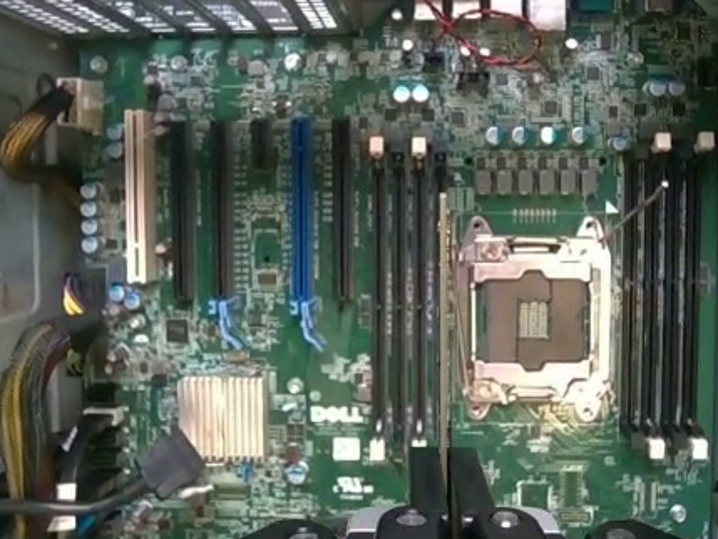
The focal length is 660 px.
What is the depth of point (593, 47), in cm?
33.1
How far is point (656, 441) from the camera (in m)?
0.32
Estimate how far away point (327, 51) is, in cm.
33.7
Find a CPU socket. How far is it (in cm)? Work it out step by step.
Location: (533, 295)
Opposite edges: (532, 401), (534, 236)
Apparent span = √((534 - 532)² + (401 - 236)²) = 165 px
True span ≈ 8.4 cm
Depth = focal length × true span / apparent span = 660 × 8.4 / 165 = 33.6 cm
